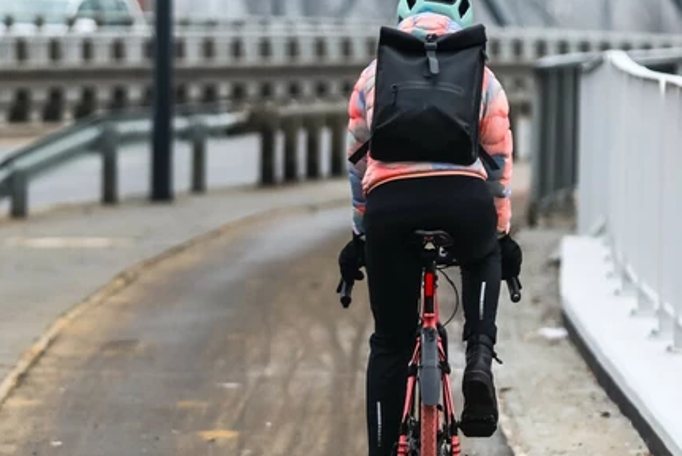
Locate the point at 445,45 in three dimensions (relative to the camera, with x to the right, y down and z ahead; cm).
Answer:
(30, -53, 781)

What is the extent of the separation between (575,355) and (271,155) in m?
15.3

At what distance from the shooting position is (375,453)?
26.4 ft

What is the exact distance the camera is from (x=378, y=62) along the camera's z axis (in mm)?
7805

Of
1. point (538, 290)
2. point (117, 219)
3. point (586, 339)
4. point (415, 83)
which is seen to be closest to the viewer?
point (415, 83)

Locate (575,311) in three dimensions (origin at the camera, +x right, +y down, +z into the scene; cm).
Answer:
(120, 42, 1384)

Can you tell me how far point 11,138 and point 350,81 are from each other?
19.9m

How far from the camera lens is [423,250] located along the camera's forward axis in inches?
313

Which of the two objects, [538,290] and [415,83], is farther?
[538,290]

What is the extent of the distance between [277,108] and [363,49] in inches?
1555

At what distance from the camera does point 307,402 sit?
38.0 ft

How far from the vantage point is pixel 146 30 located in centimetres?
5980

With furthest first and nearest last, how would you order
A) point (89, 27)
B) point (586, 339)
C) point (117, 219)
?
1. point (89, 27)
2. point (117, 219)
3. point (586, 339)

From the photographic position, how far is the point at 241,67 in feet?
188

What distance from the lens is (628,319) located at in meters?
13.3

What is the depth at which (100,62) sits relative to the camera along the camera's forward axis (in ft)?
170

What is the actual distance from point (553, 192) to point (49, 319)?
834 centimetres

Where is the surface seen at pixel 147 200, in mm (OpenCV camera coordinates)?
(-1790, -257, 25072)

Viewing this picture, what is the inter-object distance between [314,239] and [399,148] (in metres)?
12.9

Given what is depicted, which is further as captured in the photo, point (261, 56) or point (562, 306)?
point (261, 56)

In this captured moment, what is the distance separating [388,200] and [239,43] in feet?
186

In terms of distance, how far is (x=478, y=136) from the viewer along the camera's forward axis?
312 inches

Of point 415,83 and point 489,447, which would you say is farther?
point 489,447
